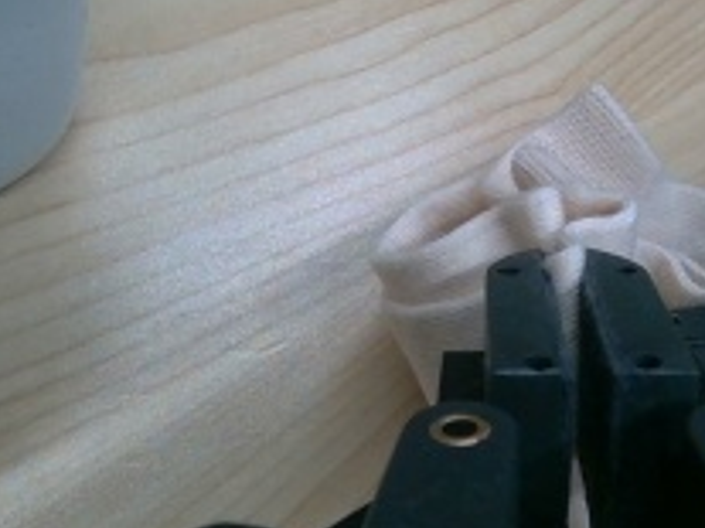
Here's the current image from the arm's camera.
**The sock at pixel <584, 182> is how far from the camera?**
The camera sees the sock at pixel <584, 182> at a depth of 5.7 in.

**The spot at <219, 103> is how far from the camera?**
The camera sees the spot at <219, 103> at a depth of 6.6 in.

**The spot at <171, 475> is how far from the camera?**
The camera sees the spot at <171, 475> at a depth of 5.1 in.

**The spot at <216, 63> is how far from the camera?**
The camera sees the spot at <216, 63> at a depth of 6.8 in.

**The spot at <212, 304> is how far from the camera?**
The camera sees the spot at <212, 304> at a depth of 5.7 in.

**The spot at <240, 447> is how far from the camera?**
The camera sees the spot at <240, 447> at a depth of 5.3 in.

